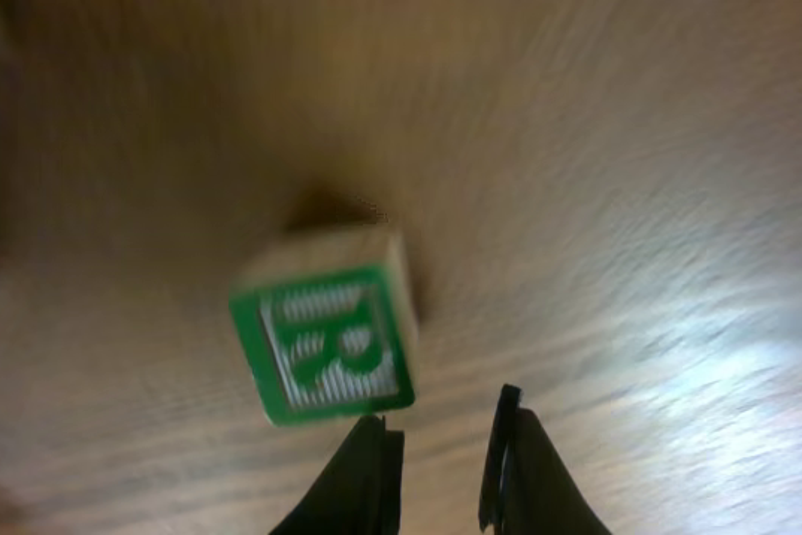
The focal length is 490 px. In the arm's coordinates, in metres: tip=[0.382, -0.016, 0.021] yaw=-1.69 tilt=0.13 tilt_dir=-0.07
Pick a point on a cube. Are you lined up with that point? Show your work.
Cube: at (321, 310)
Going straight down, the gripper lands at: (416, 372)
Gap right in the image ≈ -0.016 m
Gap up in the image ≈ 0.028 m
Image right, in the arm's axes = (cos(yaw), sin(yaw)) = (cos(-1.69), sin(-1.69)) = (-0.119, -0.993)
Image up, in the arm's axes = (-sin(yaw), cos(yaw)) = (0.993, -0.119)
Move = gap right * image right + gap up * image up = -0.016 * (-0.119, -0.993) + 0.028 * (0.993, -0.119) = (0.030, 0.013) m
New position = tip + move = (0.382, -0.016) + (0.030, 0.013) = (0.412, -0.003) m
Length of the move = sqrt(0.030^2 + 0.013^2) = 0.033 m
Lined up (within 0.02 m)? 0.033 >= 0.02, so no
